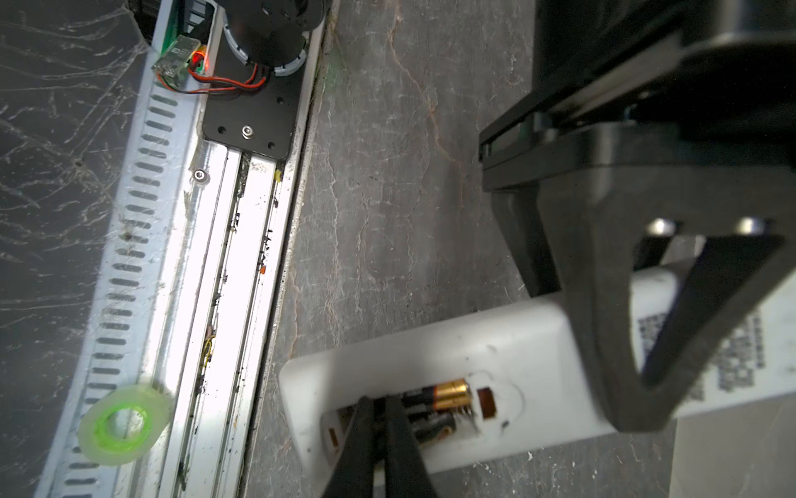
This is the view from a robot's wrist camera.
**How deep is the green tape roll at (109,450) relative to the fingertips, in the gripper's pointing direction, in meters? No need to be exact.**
I'd say 0.06 m.

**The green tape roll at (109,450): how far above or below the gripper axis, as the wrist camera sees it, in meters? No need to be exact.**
Moving 0.13 m down aligns it.

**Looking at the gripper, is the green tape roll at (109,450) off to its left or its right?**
I'd say left.

